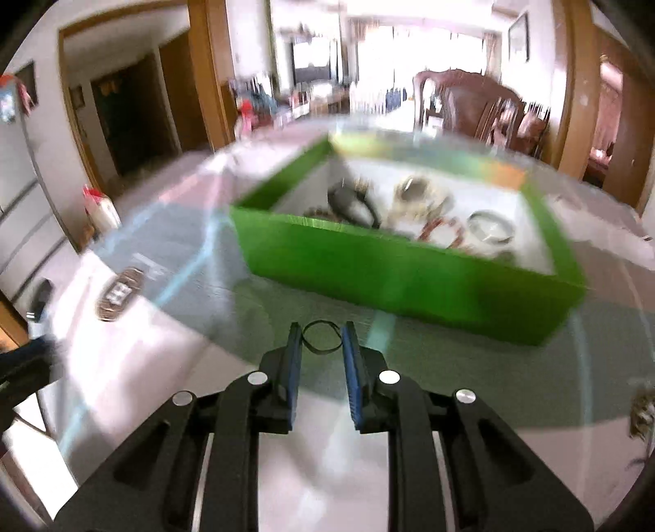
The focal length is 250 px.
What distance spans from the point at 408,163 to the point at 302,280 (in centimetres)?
21.1

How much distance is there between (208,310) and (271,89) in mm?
3965

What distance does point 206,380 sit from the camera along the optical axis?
15.7 centimetres

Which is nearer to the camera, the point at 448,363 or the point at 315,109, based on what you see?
the point at 448,363

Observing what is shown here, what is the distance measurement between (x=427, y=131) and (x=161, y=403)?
0.76 metres

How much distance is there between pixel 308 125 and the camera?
2.087 feet

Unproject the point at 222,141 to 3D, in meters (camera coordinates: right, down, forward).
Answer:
(-1.332, -1.632, 2.822)

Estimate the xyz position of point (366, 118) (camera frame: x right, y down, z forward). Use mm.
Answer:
(738, -2578, 3826)

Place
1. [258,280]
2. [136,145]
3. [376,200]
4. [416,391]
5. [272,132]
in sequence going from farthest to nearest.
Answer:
[136,145] > [272,132] > [376,200] > [258,280] > [416,391]

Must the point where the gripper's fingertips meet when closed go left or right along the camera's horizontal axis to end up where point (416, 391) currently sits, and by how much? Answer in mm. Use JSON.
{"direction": "right", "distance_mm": 27}

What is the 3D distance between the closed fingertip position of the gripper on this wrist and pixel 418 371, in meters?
0.08

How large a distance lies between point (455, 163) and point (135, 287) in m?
0.41

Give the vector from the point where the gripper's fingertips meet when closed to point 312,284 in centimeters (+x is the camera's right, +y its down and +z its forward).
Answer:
(-1.1, -2.2, 7.6)

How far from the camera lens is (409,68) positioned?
12.769ft

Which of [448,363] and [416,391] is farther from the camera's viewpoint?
[448,363]

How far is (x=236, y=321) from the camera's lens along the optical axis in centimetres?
19.4

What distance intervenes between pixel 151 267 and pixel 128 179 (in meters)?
4.30

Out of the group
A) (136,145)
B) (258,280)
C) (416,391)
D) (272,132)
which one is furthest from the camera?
(136,145)

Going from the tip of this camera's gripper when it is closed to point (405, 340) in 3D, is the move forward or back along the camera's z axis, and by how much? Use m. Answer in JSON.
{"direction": "forward", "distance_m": 0.044}

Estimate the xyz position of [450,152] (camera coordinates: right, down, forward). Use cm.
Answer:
(15.8, -14.3, 26.3)

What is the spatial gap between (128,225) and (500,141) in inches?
45.37

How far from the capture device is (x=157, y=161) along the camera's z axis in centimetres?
332.8

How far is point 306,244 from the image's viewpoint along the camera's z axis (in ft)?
0.58

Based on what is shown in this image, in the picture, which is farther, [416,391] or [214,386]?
[214,386]

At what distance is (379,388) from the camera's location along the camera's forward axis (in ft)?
0.24

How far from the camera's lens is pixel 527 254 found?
209mm

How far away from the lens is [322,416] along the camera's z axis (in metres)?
0.14
